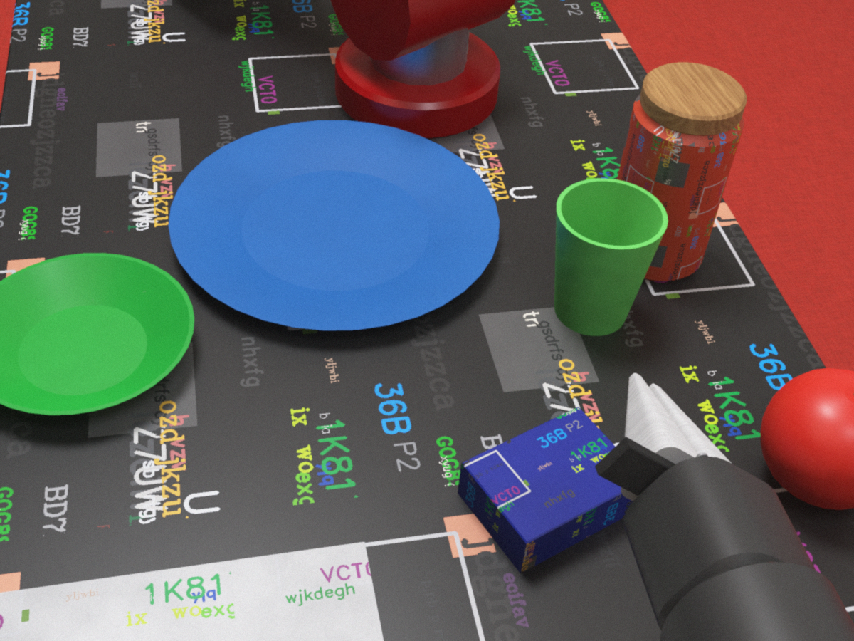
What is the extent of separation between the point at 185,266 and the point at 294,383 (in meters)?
0.121

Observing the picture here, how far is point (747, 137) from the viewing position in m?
2.000

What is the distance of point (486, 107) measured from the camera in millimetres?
910

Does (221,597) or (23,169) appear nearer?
(221,597)

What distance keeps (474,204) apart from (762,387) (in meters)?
0.248

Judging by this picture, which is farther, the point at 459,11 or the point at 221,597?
the point at 459,11

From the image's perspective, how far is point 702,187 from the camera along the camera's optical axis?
2.385 feet

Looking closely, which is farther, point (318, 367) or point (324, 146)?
point (324, 146)

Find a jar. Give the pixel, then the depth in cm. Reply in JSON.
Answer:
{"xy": [684, 156], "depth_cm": 70.8}

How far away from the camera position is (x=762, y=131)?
6.620 feet

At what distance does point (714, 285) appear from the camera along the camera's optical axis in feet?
2.597

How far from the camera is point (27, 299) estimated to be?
2.376 feet

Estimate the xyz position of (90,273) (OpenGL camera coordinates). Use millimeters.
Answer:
(-227, 31, -741)

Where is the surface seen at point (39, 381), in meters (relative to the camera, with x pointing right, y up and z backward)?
(-0.242, -0.038, -0.686)

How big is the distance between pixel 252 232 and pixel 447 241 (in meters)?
0.143

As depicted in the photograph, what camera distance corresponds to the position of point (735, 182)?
1900 millimetres

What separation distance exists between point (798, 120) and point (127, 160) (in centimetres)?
153.4

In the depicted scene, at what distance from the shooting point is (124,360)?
2.305 ft
